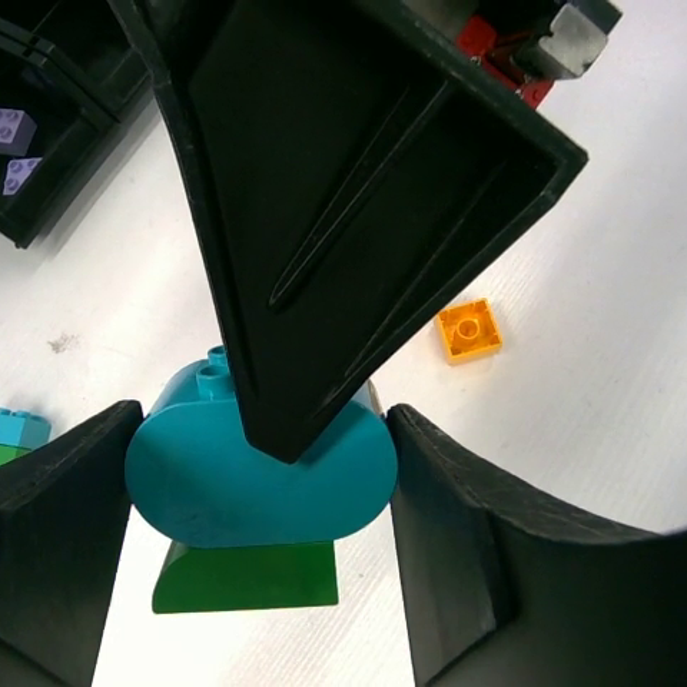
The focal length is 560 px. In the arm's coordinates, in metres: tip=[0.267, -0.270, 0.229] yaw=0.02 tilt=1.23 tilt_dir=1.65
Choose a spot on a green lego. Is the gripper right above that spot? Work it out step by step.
Green lego: at (292, 576)
Where the gripper would land: (258, 415)
Error right in the picture ≈ 0.008 m
Error up in the picture ≈ -0.040 m
Picture right, in the arm's axes = (cos(yaw), sin(yaw)) = (cos(0.02), sin(0.02)) = (1.000, 0.020)
Picture up, in the arm's axes = (-sin(yaw), cos(yaw)) = (-0.020, 1.000)
Move = error right × picture right + error up × picture up = 0.008 × (1.000, 0.020) + (-0.040) × (-0.020, 1.000) = (0.009, -0.040) m
Goal = tip + move = (0.267, -0.270) + (0.009, -0.040) = (0.276, -0.310) m
Distance to move = √(0.009² + (-0.040)²) = 0.041 m
Lined up (within 0.02 m)? 0.041 ≥ 0.02, so no
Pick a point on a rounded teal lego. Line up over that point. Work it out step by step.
Rounded teal lego: at (206, 490)
Where the gripper would land: (258, 415)
Error right in the picture ≈ -0.008 m
Error up in the picture ≈ -0.022 m
Picture right, in the arm's axes = (cos(yaw), sin(yaw)) = (cos(0.02), sin(0.02)) = (1.000, 0.020)
Picture up, in the arm's axes = (-sin(yaw), cos(yaw)) = (-0.020, 1.000)
Move = error right × picture right + error up × picture up = -0.008 × (1.000, 0.020) + (-0.022) × (-0.020, 1.000) = (-0.008, -0.022) m
Goal = tip + move = (0.267, -0.270) + (-0.008, -0.022) = (0.259, -0.292) m
Distance to move = √((-0.008)² + (-0.022)²) = 0.023 m
Lined up before the move (within 0.02 m)? 0.023 ≥ 0.02, so no
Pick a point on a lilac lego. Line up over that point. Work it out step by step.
Lilac lego: at (9, 129)
Where the gripper would land: (258, 415)
Error right in the picture ≈ -0.250 m
Error up in the picture ≈ 0.285 m
Picture right, in the arm's axes = (cos(yaw), sin(yaw)) = (cos(0.02), sin(0.02)) = (1.000, 0.020)
Picture up, in the arm's axes = (-sin(yaw), cos(yaw)) = (-0.020, 1.000)
Move = error right × picture right + error up × picture up = -0.250 × (1.000, 0.020) + 0.285 × (-0.020, 1.000) = (-0.256, 0.280) m
Goal = tip + move = (0.267, -0.270) + (-0.256, 0.280) = (0.011, 0.010) m
Distance to move = √((-0.256)² + 0.280²) = 0.379 m
Lined up before the move (within 0.02 m)? 0.379 ≥ 0.02, so no
